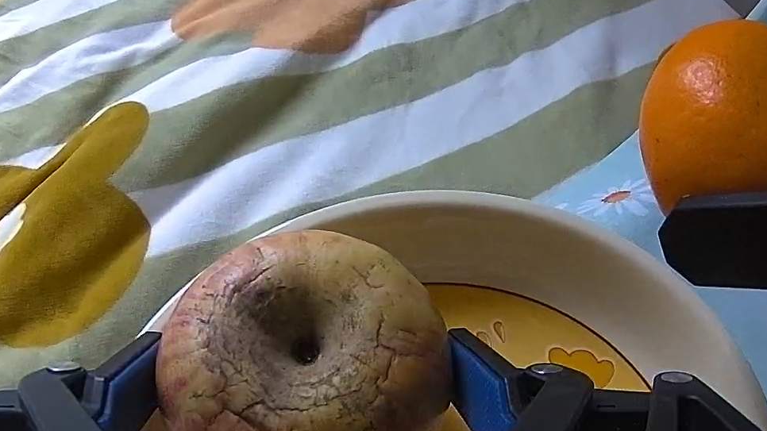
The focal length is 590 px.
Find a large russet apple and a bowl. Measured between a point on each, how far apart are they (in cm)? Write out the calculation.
Large russet apple: pixel (304, 364), depth ≈ 12.4 cm
Bowl: pixel (546, 286), depth ≈ 18.2 cm
Offset in the image plane ≈ 8.0 cm
Depth offset = 18.2 − 12.4 = 5.8 cm
Distance = √(offset in the image plane² + depth offset²) = √(8.0² + 5.8²) = 9.9 cm
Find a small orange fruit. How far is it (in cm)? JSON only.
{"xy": [741, 110], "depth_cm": 8.7}
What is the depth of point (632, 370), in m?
0.167
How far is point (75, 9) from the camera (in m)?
0.662
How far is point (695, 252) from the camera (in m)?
0.094
